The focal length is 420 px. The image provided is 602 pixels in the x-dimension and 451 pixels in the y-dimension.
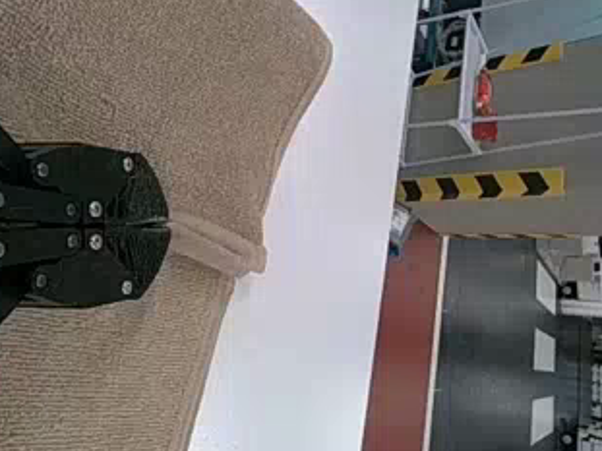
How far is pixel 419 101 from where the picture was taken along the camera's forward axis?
2236 mm

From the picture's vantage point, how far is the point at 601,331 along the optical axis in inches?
452.46

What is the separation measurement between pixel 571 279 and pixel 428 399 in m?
5.991

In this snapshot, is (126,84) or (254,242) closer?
(126,84)

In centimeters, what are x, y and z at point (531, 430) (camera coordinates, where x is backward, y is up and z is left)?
(-520.6, -258.8, -290.5)

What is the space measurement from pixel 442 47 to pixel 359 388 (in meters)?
2.299

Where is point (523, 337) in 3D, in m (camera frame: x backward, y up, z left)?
(-4.972, -1.349, -2.676)

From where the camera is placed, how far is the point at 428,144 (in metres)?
2.091

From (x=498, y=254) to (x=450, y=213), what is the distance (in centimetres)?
218.4

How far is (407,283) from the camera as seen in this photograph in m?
2.466

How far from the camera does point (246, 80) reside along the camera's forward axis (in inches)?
10.49

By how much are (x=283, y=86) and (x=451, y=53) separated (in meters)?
2.252

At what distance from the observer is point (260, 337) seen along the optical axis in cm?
28.7

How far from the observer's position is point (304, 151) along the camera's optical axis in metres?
0.327

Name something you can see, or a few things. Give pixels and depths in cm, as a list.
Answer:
- towel [175,80]: 23.0 cm

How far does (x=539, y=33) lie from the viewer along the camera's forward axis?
1.934 metres

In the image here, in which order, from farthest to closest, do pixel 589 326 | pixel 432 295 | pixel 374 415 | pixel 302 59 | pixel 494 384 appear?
1. pixel 589 326
2. pixel 494 384
3. pixel 432 295
4. pixel 374 415
5. pixel 302 59

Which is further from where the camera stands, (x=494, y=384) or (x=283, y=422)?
(x=494, y=384)
